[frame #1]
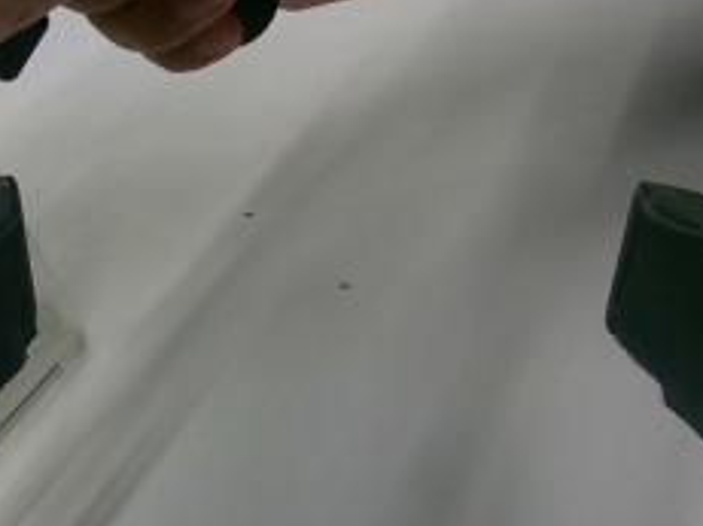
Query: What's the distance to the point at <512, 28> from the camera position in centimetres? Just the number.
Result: 30.6
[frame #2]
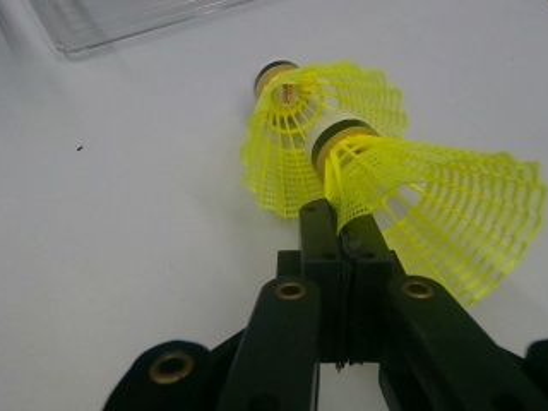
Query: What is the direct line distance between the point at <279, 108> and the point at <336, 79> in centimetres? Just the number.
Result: 4.3
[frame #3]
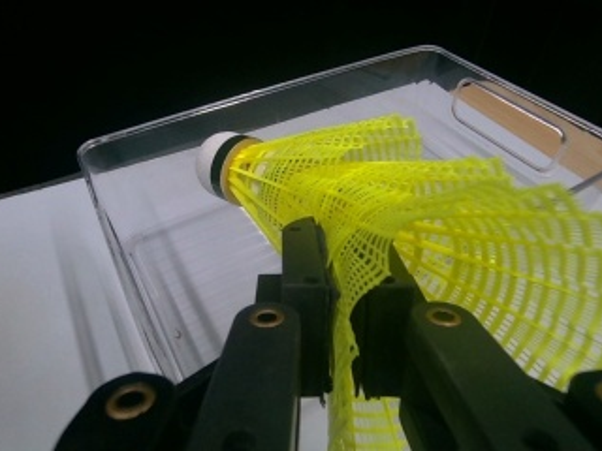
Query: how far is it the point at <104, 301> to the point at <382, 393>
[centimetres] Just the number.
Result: 20.8
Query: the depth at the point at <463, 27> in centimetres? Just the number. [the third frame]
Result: 106.3
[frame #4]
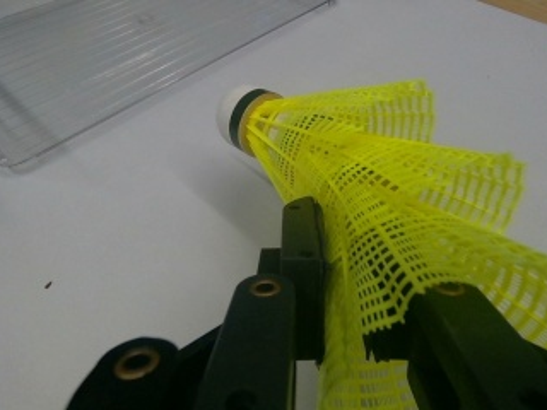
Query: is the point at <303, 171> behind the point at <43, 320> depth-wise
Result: nope
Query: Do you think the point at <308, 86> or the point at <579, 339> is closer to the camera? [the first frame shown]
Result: point at <579, 339>
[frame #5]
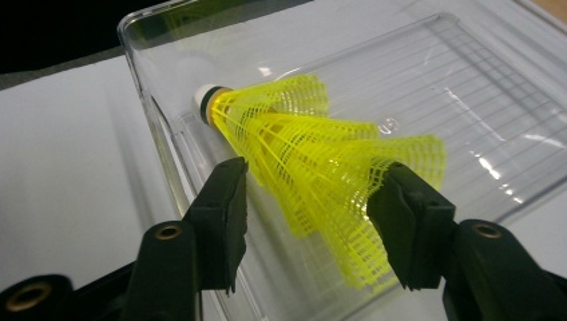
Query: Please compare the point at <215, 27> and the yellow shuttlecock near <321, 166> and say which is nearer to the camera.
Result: yellow shuttlecock near <321, 166>
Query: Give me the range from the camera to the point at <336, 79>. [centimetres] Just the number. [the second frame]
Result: 13.8
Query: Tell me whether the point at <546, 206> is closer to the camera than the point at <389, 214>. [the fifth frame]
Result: nope
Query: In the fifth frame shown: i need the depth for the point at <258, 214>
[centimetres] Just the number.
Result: 16.9
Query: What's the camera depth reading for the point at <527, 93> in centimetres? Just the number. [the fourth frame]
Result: 20.7
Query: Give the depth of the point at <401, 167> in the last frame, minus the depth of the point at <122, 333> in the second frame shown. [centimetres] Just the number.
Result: -4.0
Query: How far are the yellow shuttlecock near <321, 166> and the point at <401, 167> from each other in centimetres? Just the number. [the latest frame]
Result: 2.6
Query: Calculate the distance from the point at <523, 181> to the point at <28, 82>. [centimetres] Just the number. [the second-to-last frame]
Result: 27.9
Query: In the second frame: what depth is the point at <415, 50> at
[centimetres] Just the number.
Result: 22.7
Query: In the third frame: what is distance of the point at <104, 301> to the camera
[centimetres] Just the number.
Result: 23.7
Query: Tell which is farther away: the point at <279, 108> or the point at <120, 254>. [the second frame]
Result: point at <279, 108>
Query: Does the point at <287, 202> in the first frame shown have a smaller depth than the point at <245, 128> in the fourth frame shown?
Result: nope
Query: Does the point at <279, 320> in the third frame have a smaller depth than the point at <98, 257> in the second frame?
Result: yep
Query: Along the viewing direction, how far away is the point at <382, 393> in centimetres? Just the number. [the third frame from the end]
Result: 7.5
